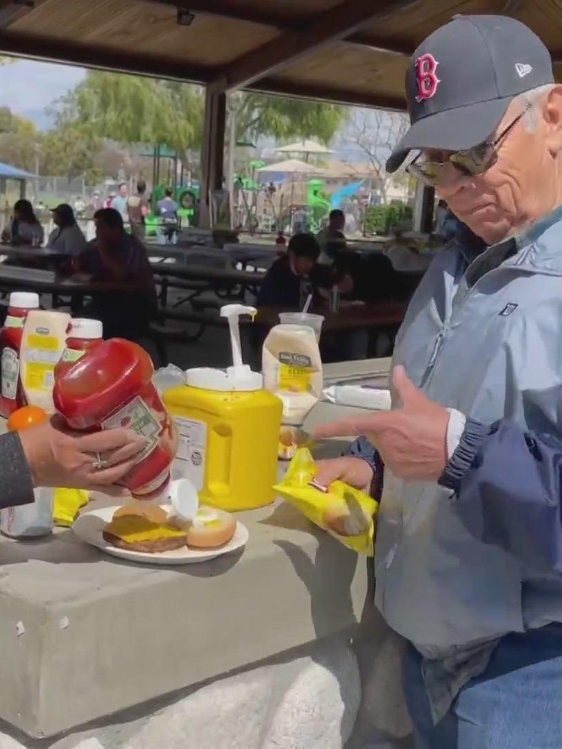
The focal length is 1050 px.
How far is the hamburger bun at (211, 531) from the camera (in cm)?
159.8
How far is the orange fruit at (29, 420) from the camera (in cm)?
167.9
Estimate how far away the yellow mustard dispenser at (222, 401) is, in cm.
188.7
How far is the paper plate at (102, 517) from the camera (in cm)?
162.4
